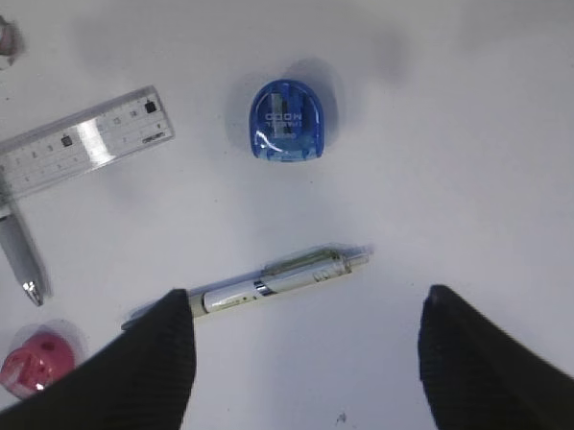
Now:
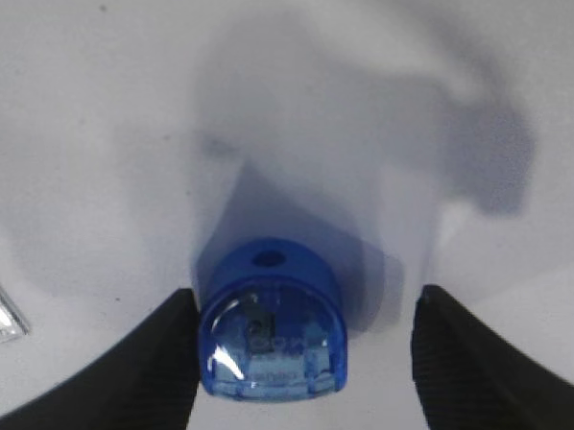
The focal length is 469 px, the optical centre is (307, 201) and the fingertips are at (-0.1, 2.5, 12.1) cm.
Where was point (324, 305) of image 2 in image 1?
[311, 101]
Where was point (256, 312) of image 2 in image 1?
[277, 99]
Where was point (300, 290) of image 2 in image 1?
[299, 89]
